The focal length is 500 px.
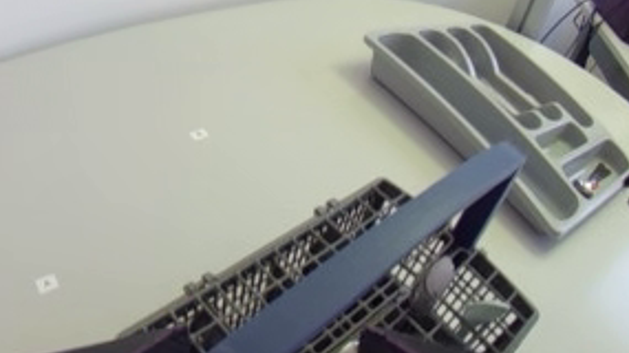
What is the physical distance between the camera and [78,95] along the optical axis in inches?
21.19

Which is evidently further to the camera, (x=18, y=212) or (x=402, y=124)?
(x=402, y=124)

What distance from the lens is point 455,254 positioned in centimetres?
31.7

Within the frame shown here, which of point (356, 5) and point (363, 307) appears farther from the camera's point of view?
point (356, 5)

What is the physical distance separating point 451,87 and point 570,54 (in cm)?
104.5

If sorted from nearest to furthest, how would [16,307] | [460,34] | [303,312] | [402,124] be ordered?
1. [303,312]
2. [16,307]
3. [402,124]
4. [460,34]

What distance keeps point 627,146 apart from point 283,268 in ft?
2.393

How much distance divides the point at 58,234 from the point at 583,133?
0.667m

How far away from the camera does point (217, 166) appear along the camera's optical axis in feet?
1.641

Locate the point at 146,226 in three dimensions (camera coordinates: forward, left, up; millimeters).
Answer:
(429, 150, -44)

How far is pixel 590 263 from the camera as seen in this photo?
514mm

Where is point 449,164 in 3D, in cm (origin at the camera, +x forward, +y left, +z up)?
(58.2, -16.0, 1.6)

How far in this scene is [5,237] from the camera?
383 mm

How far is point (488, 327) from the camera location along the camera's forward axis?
0.917 feet

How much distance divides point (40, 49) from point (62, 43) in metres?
0.034

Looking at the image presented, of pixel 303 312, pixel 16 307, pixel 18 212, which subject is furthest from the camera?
pixel 18 212

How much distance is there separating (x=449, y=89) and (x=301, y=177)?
0.901 ft

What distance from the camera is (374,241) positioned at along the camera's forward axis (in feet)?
0.592

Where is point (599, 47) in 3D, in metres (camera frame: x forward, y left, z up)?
(1.246, -0.824, 0.381)

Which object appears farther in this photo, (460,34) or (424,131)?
(460,34)

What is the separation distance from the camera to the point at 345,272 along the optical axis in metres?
0.169

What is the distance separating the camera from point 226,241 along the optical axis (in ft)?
1.430

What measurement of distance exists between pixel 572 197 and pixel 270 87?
39.5cm
